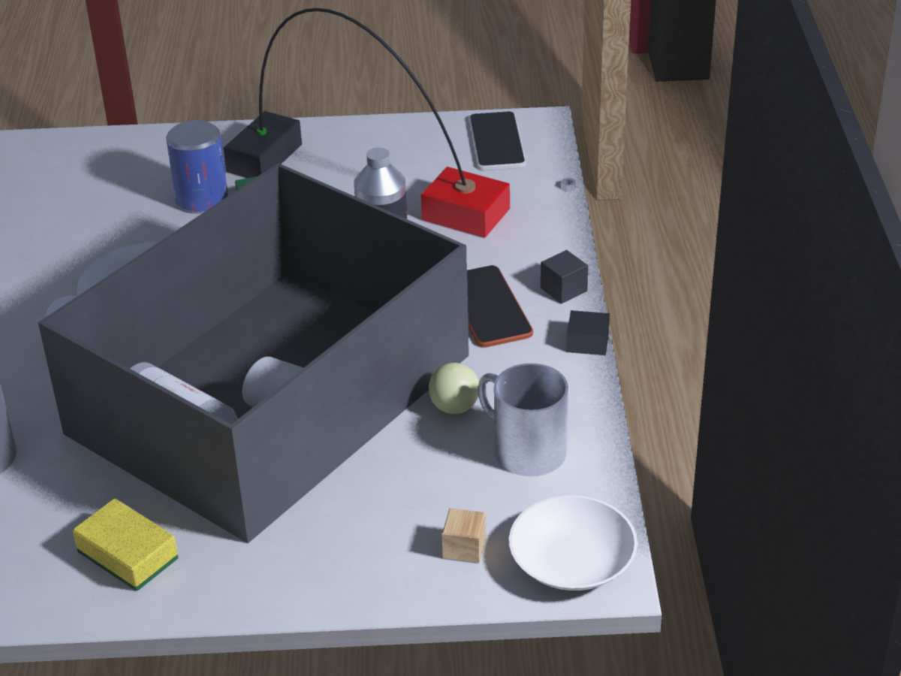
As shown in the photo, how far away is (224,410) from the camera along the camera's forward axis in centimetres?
194.3

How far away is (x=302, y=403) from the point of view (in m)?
1.852

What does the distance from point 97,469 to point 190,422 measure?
214 mm

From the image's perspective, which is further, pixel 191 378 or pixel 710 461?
pixel 710 461

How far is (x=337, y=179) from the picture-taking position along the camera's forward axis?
2.423m

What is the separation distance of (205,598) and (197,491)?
0.130 meters

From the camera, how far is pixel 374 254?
2.117 metres

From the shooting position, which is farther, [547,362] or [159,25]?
[159,25]

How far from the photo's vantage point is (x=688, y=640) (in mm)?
2921

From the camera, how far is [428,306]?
1988mm

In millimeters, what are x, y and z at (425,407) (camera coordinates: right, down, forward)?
(-30, 83, 2040)

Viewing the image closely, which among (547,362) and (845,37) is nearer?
(547,362)

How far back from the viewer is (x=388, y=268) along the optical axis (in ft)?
6.934

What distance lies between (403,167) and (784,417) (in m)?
0.646

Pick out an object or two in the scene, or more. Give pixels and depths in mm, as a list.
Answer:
- sponge (125, 544): 1827 mm
- phone (494, 309): 2171 mm

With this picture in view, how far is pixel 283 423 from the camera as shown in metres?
1.837

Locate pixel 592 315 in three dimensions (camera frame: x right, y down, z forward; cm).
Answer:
(17.7, -2.9, 212.0)

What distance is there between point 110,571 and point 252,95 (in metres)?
2.667
